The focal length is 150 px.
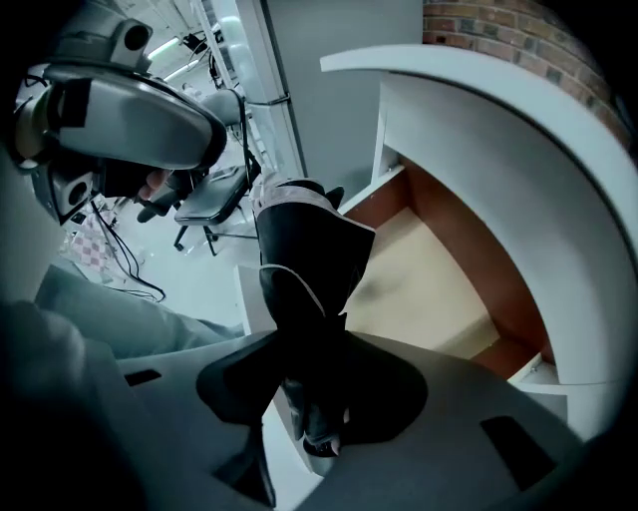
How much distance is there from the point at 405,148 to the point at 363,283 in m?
0.222

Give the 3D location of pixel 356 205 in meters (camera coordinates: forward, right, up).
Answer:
(0.197, 0.054, 0.070)

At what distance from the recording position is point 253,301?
0.677ft

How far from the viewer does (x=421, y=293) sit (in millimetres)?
215

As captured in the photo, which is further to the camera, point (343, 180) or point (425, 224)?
point (343, 180)

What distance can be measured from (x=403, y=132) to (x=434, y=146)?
38mm

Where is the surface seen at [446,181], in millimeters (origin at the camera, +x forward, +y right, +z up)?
(98, 110, 64)

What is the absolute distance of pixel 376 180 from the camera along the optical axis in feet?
0.626

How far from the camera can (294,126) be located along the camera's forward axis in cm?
32.2

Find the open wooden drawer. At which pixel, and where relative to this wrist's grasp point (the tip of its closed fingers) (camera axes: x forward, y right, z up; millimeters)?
(428, 279), offset (108, 190, 14)

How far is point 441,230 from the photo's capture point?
187 millimetres

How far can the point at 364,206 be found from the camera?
203 millimetres

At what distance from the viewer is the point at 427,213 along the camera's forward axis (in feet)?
0.642

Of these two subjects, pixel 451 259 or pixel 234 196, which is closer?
pixel 451 259

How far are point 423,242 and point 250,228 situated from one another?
1289 millimetres

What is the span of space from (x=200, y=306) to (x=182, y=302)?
27.8 cm

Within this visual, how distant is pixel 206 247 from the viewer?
1.231m

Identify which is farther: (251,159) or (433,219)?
(251,159)

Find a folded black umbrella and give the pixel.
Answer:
(305, 250)
